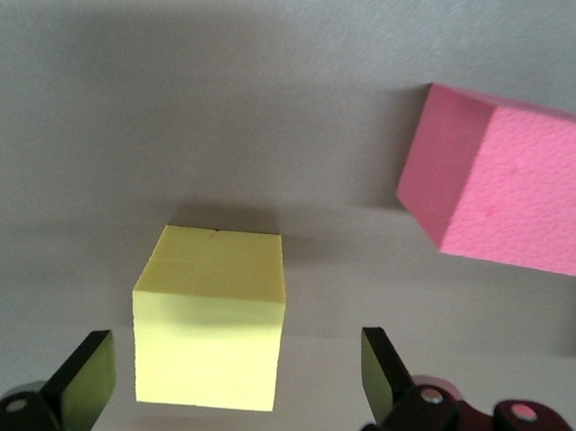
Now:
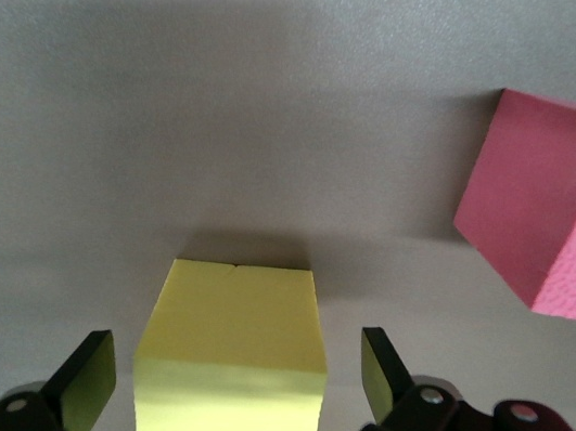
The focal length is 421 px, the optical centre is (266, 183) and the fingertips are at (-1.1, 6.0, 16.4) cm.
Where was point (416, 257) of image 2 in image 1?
[366, 223]
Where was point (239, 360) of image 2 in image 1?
[218, 293]
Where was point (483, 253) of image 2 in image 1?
[413, 214]
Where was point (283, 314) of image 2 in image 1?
[254, 264]
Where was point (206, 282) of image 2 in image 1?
[192, 241]
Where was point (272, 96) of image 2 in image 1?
[245, 89]
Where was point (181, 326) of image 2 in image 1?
[171, 272]
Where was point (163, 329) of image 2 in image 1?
[156, 274]
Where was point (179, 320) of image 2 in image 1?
[169, 267]
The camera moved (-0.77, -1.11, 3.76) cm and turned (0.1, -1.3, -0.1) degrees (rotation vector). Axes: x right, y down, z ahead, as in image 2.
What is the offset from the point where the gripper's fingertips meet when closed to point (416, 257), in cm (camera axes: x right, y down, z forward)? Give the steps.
Same point in image 1: (366, 223)
Lens distortion: small
With the camera's turn undone = (366, 223) rotated by (-0.1, 1.3, 0.1) degrees = (376, 224)
Parallax in x = 376 - 416 = -40 px
Pixels from centre = 376 - 266 = 110 px
Depth = (focal length * move right - pixels from centre * move ahead) / parallax = (421 * (-0.77) - 110 * 3.76) / (-40) = (-324.17 - 413.6) / (-40) = -737.77 / (-40) = 18.4 cm
Right of the camera = (x - centre x) * depth / focal length = (416 - 266) * 18.4 / 421 = 6.6 cm
Down from the camera = (y - centre y) * depth / focal length = (257 - 183) * 18.4 / 421 = 3.2 cm
Offset = (right, down, depth) - fingertips = (6.6, 3.2, 18.4) - (-1.1, 6.0, 16.4) = (7.7, -2.8, 2.0) cm
Between the fingers? no
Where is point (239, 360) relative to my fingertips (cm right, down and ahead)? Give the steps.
Same point in image 1: (218, 293)
Lens distortion: small
With the camera's turn undone = (218, 293) rotated by (-0.1, 1.3, 0.1) degrees = (227, 293)
Parallax in y = 293 - 360 = -67 px
Pixels from centre = 293 - 183 = 110 px
Depth = (focal length * move down - pixels from centre * move ahead) / parallax = (421 * (-1.11) - 110 * 3.76) / (-67) = (-467.31 - 413.6) / (-67) = -880.91 / (-67) = 13.1 cm
Right of the camera = (x - centre x) * depth / focal length = (239 - 266) * 13.1 / 421 = -0.8 cm
Down from the camera = (y - centre y) * depth / focal length = (360 - 183) * 13.1 / 421 = 5.5 cm
Offset = (right, down, depth) - fingertips = (-0.8, 5.5, 13.1) - (-1.1, 6.0, 16.4) = (0.3, -0.5, -3.3) cm
Between the fingers? maybe
